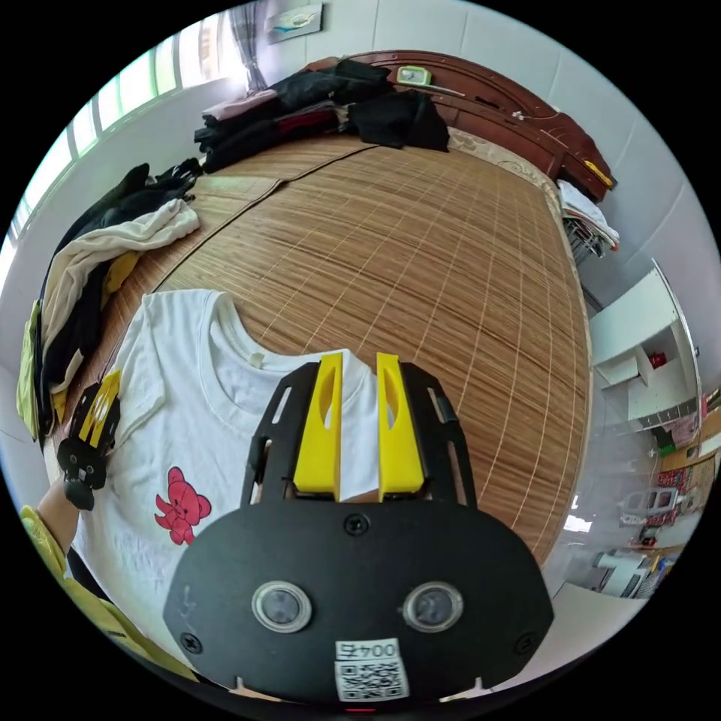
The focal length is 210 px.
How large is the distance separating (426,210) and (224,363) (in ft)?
1.40

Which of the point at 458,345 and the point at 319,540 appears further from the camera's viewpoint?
the point at 458,345

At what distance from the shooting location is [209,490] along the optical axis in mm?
161

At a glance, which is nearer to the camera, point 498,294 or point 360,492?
point 360,492

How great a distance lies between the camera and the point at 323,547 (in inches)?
1.55

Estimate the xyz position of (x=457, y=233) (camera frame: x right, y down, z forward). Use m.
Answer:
(0.170, -0.238, 0.309)

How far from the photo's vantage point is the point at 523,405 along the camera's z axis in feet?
0.68

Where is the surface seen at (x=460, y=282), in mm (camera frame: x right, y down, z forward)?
(140, -119, 265)

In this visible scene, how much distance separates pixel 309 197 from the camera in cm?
32.5

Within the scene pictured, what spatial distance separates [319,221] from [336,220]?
1.09 inches

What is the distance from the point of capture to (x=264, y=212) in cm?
30.5

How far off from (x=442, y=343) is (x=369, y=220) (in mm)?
244

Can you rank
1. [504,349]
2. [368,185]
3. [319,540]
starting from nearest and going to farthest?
[319,540] → [504,349] → [368,185]

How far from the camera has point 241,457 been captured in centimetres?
17.7

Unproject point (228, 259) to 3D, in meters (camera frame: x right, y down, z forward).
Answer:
(-0.206, -0.165, 0.260)

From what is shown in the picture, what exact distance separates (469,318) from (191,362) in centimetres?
35.2

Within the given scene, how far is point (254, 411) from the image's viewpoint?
0.19 meters

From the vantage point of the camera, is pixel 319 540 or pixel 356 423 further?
pixel 356 423

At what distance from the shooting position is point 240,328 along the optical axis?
0.707ft

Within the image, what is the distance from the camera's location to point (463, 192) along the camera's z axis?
0.39 m

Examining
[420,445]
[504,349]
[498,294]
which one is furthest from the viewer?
[498,294]

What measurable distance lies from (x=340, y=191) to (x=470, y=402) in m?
0.45

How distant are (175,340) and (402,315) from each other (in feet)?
0.98
